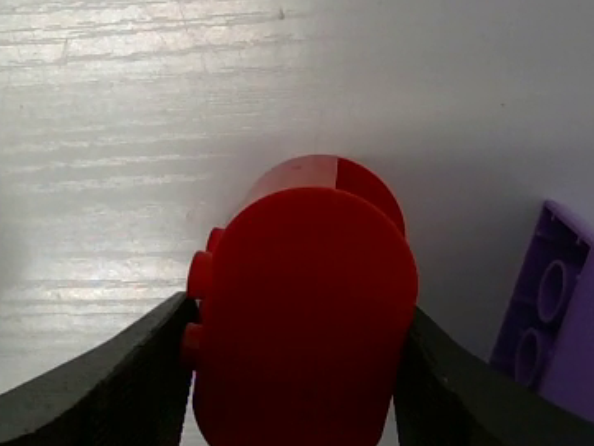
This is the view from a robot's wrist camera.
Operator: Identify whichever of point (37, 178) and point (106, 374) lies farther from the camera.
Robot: point (37, 178)
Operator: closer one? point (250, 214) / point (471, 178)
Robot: point (250, 214)
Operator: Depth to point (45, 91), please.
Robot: ~141 mm
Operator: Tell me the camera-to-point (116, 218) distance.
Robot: ~148 mm
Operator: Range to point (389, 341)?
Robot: ~120 mm
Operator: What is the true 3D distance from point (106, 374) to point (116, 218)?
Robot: ~60 mm
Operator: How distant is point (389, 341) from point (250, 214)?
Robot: ~35 mm
